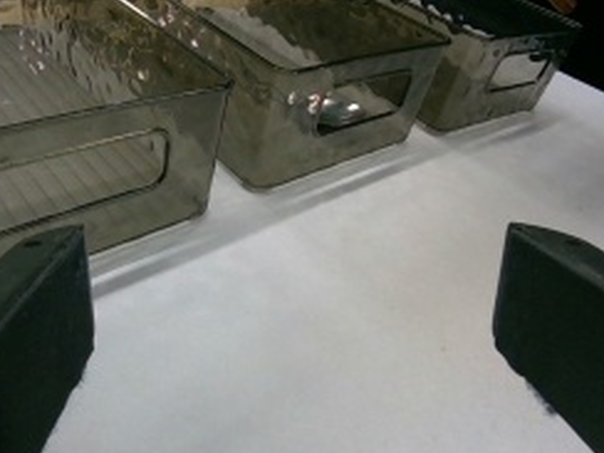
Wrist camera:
(1) Estimate how far from the lens point (412,261) is.
Options: 29 cm | 63 cm | 134 cm
Solution: 29 cm
(2) dist point (246,144) to point (134,23)?
Options: 31 cm | 9 cm | 16 cm
Solution: 9 cm
(3) Has point (125,184) got more than 50 cm of space between it and the camera?
Options: No | Yes
Solution: No
(4) Which has the lower depth value, point (352,186) or point (285,256)?
Options: point (352,186) | point (285,256)
Solution: point (285,256)
